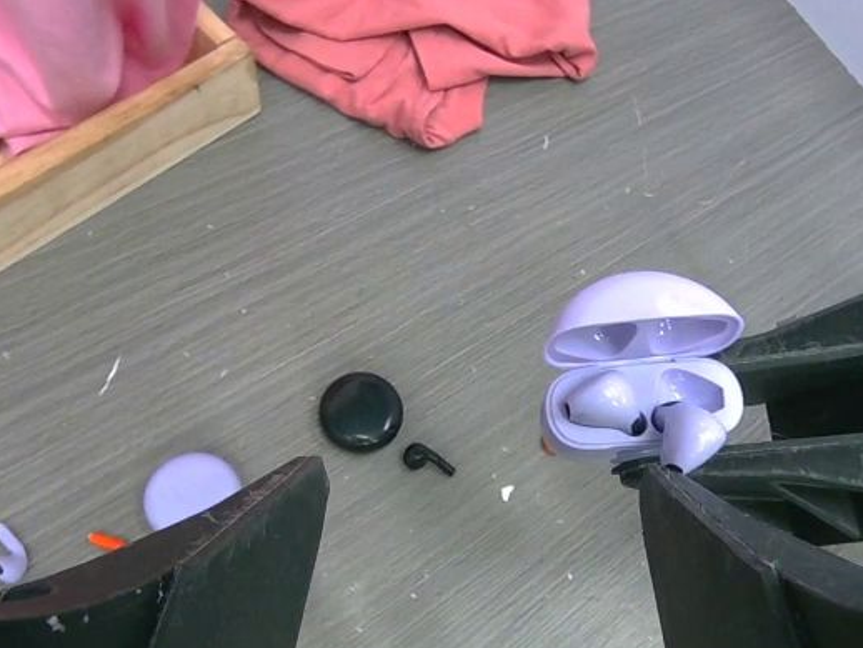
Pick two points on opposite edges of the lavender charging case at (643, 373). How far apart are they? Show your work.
Actual size: about 4.3 cm
Edge pixels: (643, 272), (643, 455)
Apparent size = 455 - 272 = 183 px
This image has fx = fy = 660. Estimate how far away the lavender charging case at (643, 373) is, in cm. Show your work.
Distance = focal length * actual size / apparent size = 660 * 4.3 / 183 = 15.5 cm
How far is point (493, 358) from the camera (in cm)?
42.8
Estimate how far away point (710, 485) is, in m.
0.170
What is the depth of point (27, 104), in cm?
37.2
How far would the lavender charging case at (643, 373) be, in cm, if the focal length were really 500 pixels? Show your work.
Distance = focal length * actual size / apparent size = 500 * 4.3 / 183 = 11.7 cm
